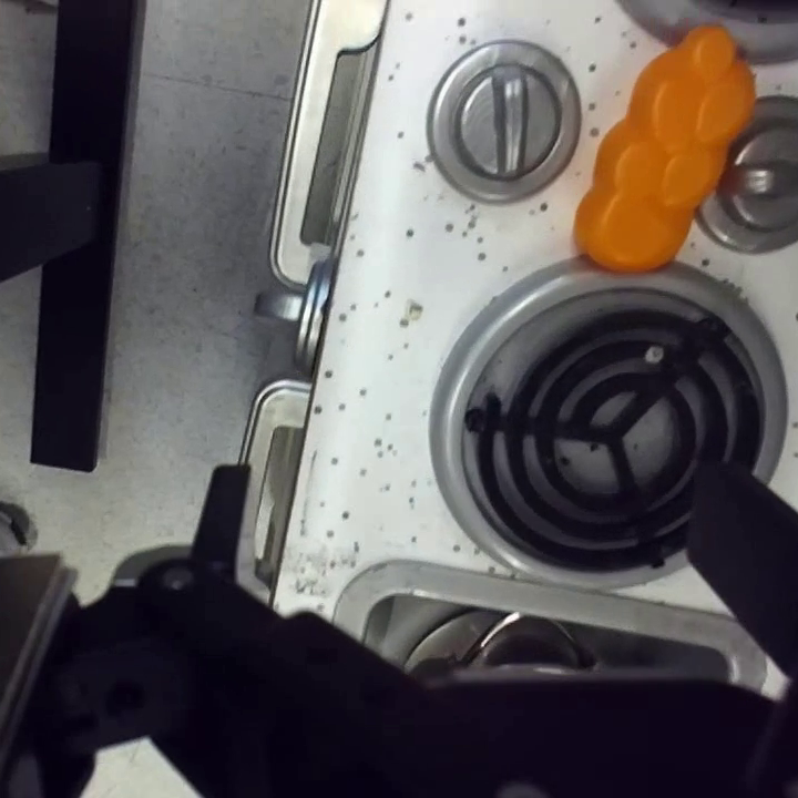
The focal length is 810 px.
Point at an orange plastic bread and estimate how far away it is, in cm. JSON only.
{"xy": [664, 147], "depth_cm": 28.0}
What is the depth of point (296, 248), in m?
0.443
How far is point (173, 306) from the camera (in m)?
0.918
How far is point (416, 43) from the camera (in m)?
0.282
